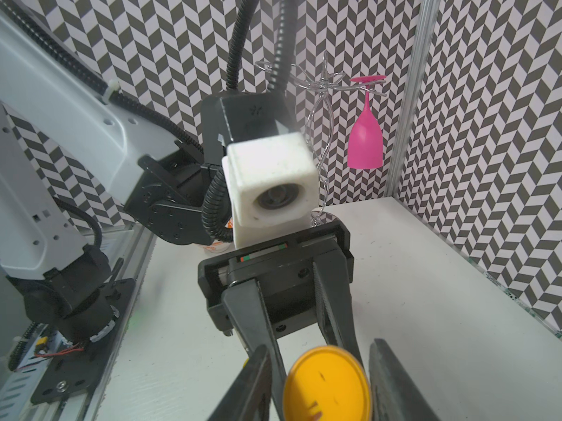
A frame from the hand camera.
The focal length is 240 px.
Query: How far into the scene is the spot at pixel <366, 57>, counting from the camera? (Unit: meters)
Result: 0.599 meters.
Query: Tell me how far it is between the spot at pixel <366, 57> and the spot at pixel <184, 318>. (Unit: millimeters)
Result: 694 millimeters.
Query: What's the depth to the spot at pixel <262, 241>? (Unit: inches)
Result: 6.2 inches.
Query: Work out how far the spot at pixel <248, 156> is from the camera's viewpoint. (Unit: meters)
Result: 0.086 meters.
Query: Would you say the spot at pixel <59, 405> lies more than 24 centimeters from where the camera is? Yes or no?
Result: Yes.
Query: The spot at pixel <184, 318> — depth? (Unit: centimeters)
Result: 42.5 centimeters.
